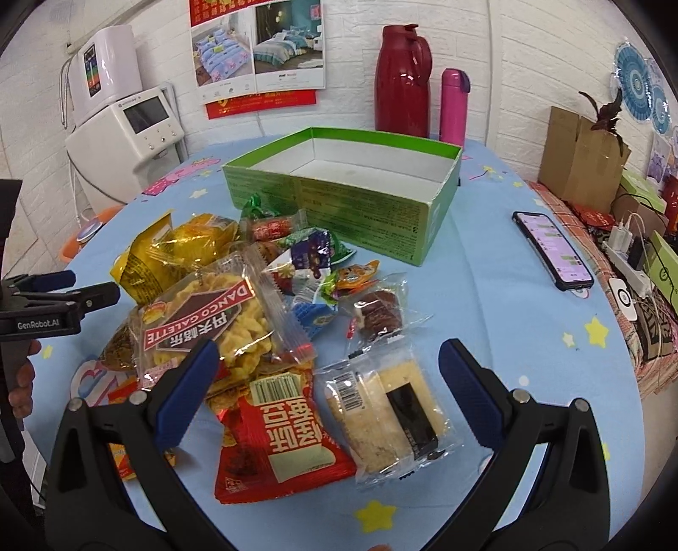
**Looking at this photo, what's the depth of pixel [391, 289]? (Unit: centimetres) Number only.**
18.4

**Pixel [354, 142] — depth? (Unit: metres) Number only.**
0.416

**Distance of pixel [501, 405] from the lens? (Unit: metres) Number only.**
0.057

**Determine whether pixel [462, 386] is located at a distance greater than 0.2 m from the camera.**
no

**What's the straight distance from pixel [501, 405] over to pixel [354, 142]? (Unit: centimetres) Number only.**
44.2

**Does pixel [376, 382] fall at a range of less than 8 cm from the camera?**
no

